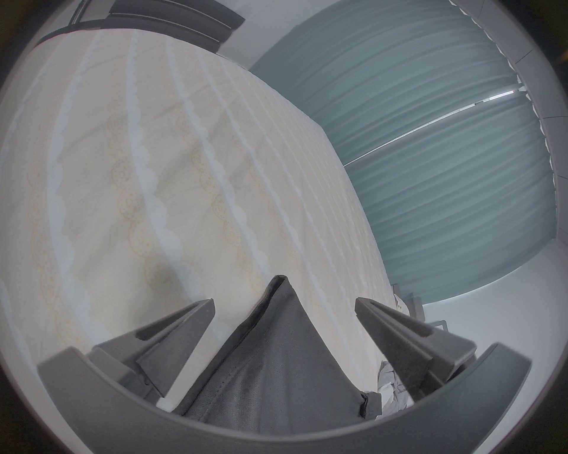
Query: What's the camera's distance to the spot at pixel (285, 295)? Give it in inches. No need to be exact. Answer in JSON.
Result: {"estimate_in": 6}
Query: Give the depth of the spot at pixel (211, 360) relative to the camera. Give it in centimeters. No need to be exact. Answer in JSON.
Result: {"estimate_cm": 9}
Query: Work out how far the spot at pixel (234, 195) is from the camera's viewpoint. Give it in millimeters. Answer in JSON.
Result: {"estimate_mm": 164}
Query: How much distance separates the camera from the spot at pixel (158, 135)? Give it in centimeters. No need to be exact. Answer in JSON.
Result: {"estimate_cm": 11}
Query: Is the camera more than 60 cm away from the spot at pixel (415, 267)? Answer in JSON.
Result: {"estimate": true}
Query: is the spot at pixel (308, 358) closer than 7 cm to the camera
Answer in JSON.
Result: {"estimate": false}
